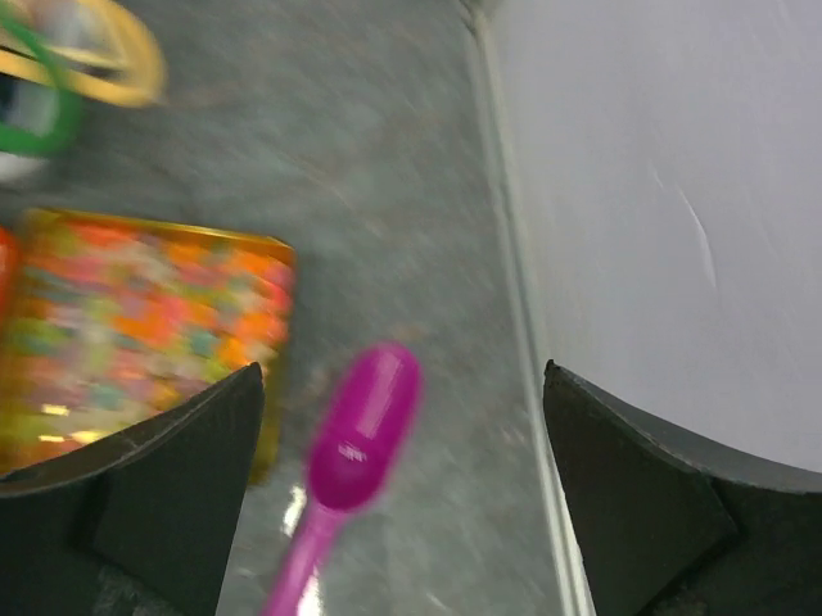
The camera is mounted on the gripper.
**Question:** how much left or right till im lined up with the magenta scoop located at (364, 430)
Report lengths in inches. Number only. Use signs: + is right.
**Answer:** -1.2

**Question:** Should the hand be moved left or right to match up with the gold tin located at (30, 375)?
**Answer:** left

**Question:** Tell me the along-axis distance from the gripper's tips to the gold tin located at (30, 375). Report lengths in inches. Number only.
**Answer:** 3.9

